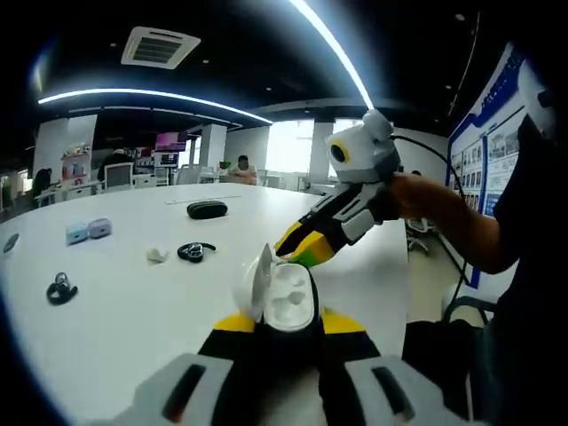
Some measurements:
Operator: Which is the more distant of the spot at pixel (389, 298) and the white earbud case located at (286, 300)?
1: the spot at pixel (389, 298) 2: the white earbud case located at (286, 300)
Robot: 1
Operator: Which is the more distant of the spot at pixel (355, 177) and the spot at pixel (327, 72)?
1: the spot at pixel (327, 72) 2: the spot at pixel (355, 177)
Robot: 1
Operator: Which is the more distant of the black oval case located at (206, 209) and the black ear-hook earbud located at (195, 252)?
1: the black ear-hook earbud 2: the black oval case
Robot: 2
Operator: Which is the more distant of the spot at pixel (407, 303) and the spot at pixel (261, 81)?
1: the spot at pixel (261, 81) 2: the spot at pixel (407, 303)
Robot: 1
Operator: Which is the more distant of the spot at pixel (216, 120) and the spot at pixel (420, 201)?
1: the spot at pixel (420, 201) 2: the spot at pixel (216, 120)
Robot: 2
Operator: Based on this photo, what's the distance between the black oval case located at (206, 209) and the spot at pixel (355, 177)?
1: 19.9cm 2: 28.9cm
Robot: 2
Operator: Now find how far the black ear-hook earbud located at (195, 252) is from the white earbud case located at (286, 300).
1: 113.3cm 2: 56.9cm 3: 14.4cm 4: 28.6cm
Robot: 3
